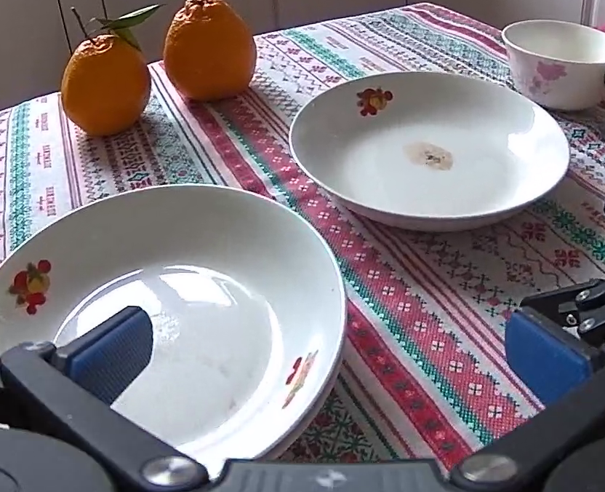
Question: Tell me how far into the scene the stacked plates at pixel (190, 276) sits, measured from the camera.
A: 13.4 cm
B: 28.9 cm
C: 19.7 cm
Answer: B

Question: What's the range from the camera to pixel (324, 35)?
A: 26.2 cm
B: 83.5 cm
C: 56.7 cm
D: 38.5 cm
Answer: C

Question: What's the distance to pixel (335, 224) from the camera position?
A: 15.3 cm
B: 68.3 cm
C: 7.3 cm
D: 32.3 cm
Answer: D

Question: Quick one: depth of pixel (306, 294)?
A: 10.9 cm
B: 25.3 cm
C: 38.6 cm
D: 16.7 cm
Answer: B

